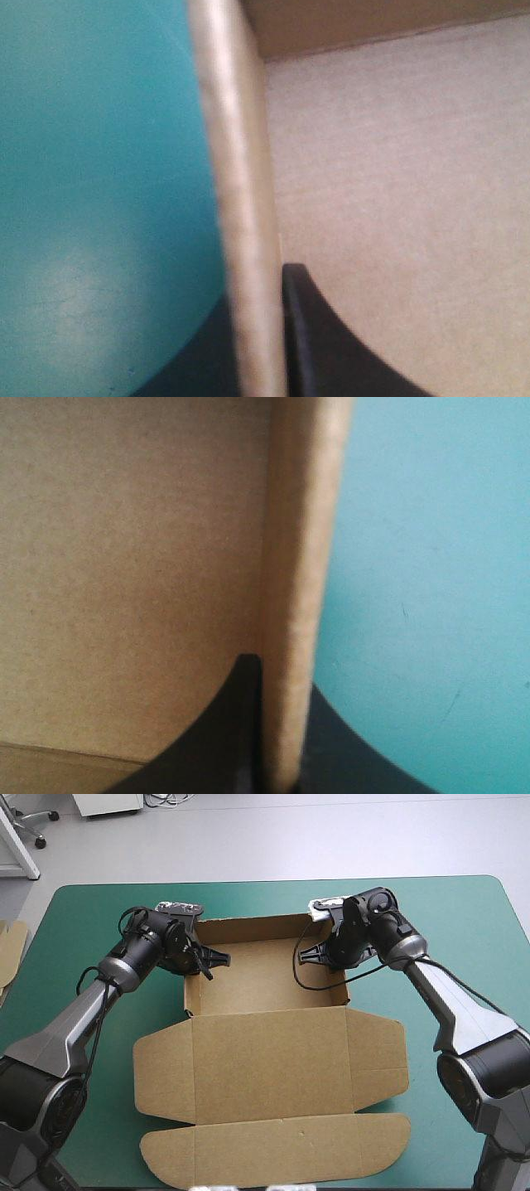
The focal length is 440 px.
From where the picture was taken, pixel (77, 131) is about two hundred thirty-five millimetres away.
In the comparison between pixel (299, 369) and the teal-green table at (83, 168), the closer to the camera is pixel (299, 369).
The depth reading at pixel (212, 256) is two hundred thirty-four millimetres.
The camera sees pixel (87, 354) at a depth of two hundred thirty-six millimetres.
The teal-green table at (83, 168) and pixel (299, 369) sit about one hundred ninety-seven millimetres from each other.
